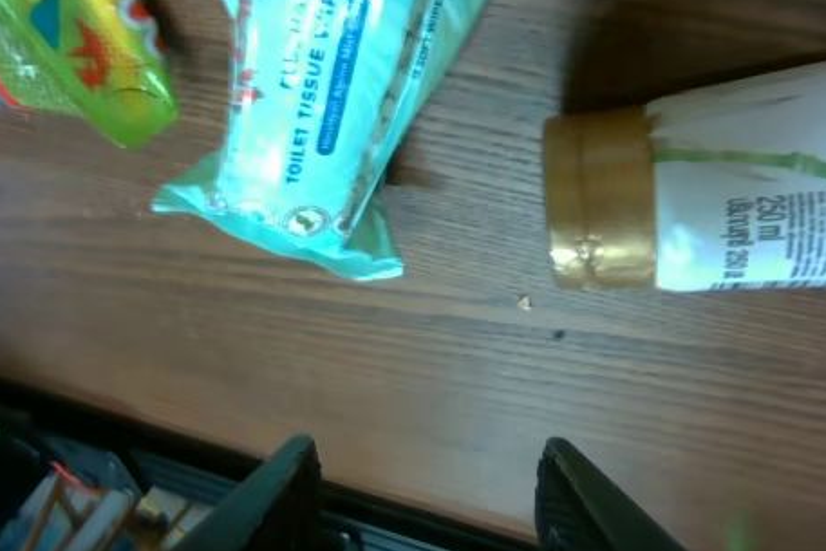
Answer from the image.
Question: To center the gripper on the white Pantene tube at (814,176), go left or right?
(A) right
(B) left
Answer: A

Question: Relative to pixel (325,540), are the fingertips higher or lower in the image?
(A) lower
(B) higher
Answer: B

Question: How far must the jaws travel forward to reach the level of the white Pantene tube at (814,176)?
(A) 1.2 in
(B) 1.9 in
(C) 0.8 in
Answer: B

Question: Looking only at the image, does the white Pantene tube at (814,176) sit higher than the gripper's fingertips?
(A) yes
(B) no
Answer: A

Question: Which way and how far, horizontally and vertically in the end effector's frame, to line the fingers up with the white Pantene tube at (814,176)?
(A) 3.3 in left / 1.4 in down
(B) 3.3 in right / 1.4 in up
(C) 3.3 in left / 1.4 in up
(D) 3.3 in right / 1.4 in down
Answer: B

